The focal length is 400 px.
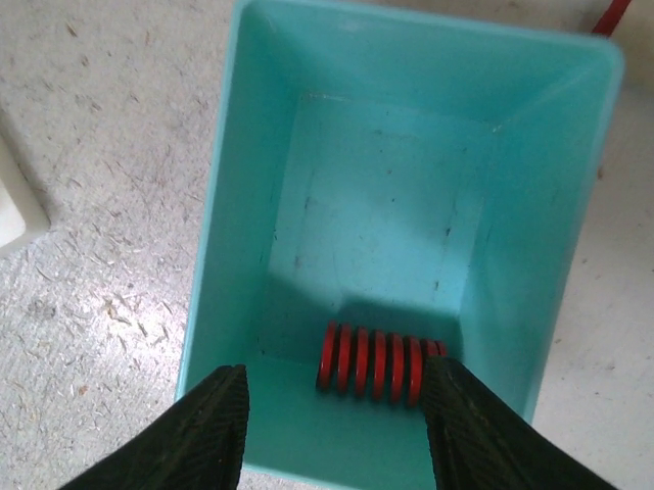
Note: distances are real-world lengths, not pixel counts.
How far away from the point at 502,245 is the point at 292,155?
0.10 m

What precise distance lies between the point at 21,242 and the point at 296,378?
0.498 feet

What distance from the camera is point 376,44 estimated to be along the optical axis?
0.12 meters

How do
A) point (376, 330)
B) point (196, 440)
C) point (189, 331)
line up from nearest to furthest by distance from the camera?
point (196, 440) → point (189, 331) → point (376, 330)

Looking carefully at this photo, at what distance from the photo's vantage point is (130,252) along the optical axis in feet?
0.63

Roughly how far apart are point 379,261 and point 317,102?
0.08 metres

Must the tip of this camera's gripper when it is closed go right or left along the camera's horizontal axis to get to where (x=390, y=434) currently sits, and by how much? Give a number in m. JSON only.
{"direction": "right", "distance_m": 0.025}

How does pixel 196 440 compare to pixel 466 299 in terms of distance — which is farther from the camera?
pixel 466 299

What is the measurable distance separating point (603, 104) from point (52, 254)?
233 millimetres

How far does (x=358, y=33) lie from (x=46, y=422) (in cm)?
23.5

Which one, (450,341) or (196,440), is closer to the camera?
(196,440)

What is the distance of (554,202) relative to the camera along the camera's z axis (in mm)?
123

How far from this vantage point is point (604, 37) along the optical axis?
6.18 inches

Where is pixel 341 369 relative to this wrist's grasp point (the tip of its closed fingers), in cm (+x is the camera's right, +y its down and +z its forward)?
(0.6, 1.9, 6.7)

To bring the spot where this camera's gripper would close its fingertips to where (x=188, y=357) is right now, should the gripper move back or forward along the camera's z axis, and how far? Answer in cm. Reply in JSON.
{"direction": "forward", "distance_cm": 2.5}

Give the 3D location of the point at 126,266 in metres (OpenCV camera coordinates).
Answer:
(-0.097, 0.012, 0.193)

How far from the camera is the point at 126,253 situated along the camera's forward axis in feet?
0.63

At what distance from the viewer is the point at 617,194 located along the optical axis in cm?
17.4

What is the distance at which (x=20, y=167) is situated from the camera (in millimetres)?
192

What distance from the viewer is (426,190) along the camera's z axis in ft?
0.58

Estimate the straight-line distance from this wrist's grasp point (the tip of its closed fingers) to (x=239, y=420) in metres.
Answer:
0.02

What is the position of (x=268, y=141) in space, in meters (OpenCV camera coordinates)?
(-0.021, -0.039, 0.150)

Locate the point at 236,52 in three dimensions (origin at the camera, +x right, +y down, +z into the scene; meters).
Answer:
(-0.025, -0.053, 0.111)

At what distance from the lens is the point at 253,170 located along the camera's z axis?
0.465 ft

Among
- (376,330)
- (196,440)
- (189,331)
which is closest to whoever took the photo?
(196,440)

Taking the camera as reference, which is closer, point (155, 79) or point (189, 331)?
point (189, 331)

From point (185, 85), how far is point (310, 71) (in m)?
0.07
